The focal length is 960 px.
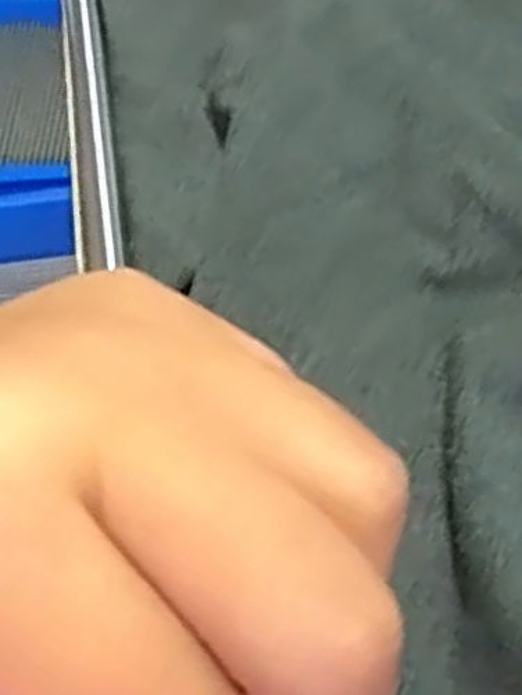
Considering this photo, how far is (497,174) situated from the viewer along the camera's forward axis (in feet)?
0.557

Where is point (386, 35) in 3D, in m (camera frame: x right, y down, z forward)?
(0.027, -0.066, 0.196)

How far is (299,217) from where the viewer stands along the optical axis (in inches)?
7.01

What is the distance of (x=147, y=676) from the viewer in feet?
0.334

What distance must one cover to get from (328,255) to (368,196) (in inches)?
0.58

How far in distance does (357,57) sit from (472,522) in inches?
3.94

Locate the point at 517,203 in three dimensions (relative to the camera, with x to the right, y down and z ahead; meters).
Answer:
(0.045, -0.026, 0.164)

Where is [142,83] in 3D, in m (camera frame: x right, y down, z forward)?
(-0.025, -0.056, 0.202)

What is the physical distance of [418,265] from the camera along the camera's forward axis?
17.3cm

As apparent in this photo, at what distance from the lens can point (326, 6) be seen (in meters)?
0.196

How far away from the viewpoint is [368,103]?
0.186 metres

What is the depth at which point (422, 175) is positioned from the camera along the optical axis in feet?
0.583

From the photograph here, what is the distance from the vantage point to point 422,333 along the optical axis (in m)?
0.169

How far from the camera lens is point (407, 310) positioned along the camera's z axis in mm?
171

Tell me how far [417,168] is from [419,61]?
0.091ft
